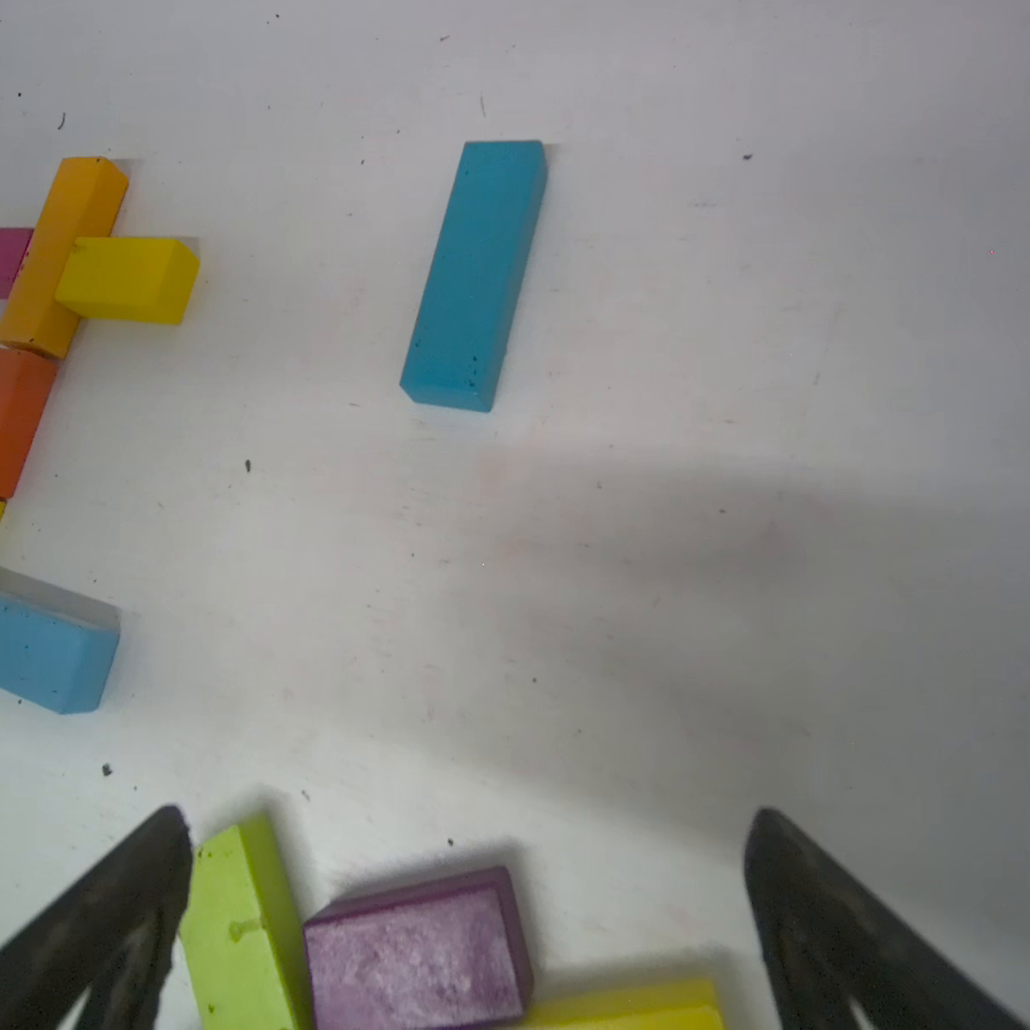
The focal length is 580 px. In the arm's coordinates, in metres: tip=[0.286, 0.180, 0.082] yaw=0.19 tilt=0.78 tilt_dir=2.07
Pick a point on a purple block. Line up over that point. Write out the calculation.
Purple block: at (416, 948)
Where the gripper would land: (533, 774)
Error right in the image ≈ -0.030 m
Error up in the image ≈ -0.040 m
Image right, in the arm's axes = (cos(yaw), sin(yaw)) = (cos(0.19), sin(0.19)) = (0.982, 0.189)
Image up, in the arm's axes = (-sin(yaw), cos(yaw)) = (-0.189, 0.982)
Move = error right × image right + error up × image up = -0.030 × (0.982, 0.189) + (-0.040) × (-0.189, 0.982) = (-0.022, -0.045) m
Target = tip + move = (0.286, 0.180) + (-0.022, -0.045) = (0.264, 0.135) m
Distance to move = √((-0.022)² + (-0.045)²) = 0.050 m
Lined up before moving (within 0.02 m)? 0.050 ≥ 0.02, so no
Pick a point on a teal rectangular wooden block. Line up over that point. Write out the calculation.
Teal rectangular wooden block: at (473, 278)
Where the gripper would land: (533, 774)
Error right in the image ≈ -0.014 m
Error up in the image ≈ 0.145 m
Image right, in the arm's axes = (cos(yaw), sin(yaw)) = (cos(0.19), sin(0.19)) = (0.982, 0.189)
Image up, in the arm's axes = (-sin(yaw), cos(yaw)) = (-0.189, 0.982)
Move = error right × image right + error up × image up = -0.014 × (0.982, 0.189) + 0.145 × (-0.189, 0.982) = (-0.041, 0.140) m
Target = tip + move = (0.286, 0.180) + (-0.041, 0.140) = (0.245, 0.320) m
Distance to move = √((-0.041)² + 0.140²) = 0.146 m
Lined up before moving (within 0.02 m)? 0.146 ≥ 0.02, so no
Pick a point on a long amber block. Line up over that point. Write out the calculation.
Long amber block: at (63, 256)
Where the gripper would land: (533, 774)
Error right in the image ≈ -0.204 m
Error up in the image ≈ 0.194 m
Image right, in the arm's axes = (cos(yaw), sin(yaw)) = (cos(0.19), sin(0.19)) = (0.982, 0.189)
Image up, in the arm's axes = (-sin(yaw), cos(yaw)) = (-0.189, 0.982)
Move = error right × image right + error up × image up = -0.204 × (0.982, 0.189) + 0.194 × (-0.189, 0.982) = (-0.237, 0.152) m
Target = tip + move = (0.286, 0.180) + (-0.237, 0.152) = (0.049, 0.332) m
Distance to move = √((-0.237)² + 0.152²) = 0.282 m
Lined up before moving (within 0.02 m)? 0.282 ≥ 0.02, so no
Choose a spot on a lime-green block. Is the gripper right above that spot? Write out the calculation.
Lime-green block: at (241, 926)
Where the gripper would land: (533, 774)
Error right in the image ≈ -0.084 m
Error up in the image ≈ -0.041 m
Image right, in the arm's axes = (cos(yaw), sin(yaw)) = (cos(0.19), sin(0.19)) = (0.982, 0.189)
Image up, in the arm's axes = (-sin(yaw), cos(yaw)) = (-0.189, 0.982)
Move = error right × image right + error up × image up = -0.084 × (0.982, 0.189) + (-0.041) × (-0.189, 0.982) = (-0.075, -0.056) m
Target = tip + move = (0.286, 0.180) + (-0.075, -0.056) = (0.211, 0.124) m
Distance to move = √((-0.075)² + (-0.056)²) = 0.094 m
Lined up (within 0.02 m)? 0.094 ≥ 0.02, so no
